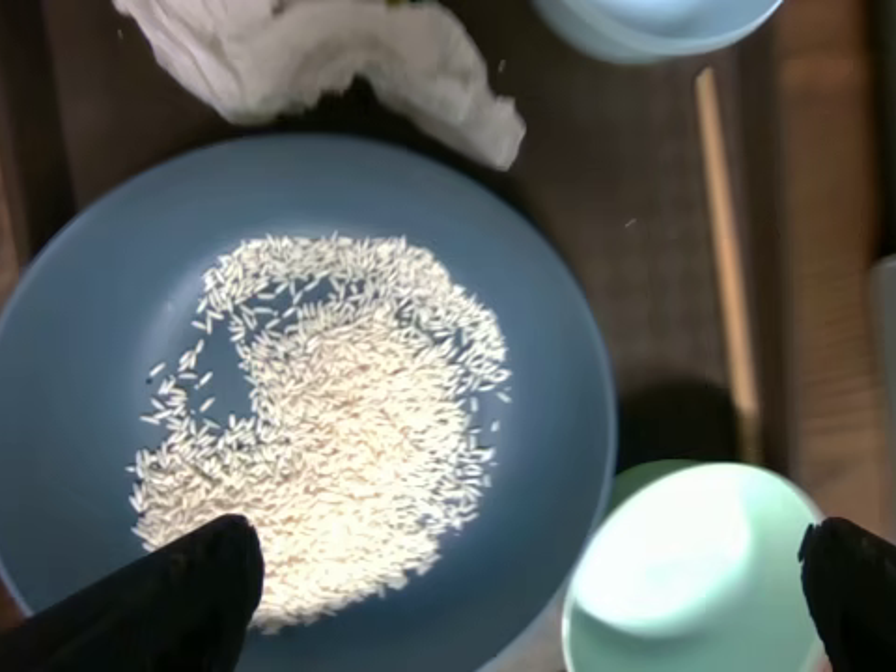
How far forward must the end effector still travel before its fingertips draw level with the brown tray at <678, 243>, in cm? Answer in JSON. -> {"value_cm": 19.4}
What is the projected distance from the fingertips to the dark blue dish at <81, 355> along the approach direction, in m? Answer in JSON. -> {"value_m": 0.107}
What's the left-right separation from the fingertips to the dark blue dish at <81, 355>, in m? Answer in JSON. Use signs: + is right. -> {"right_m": -0.150}
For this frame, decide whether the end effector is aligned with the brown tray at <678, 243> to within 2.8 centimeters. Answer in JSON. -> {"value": false}
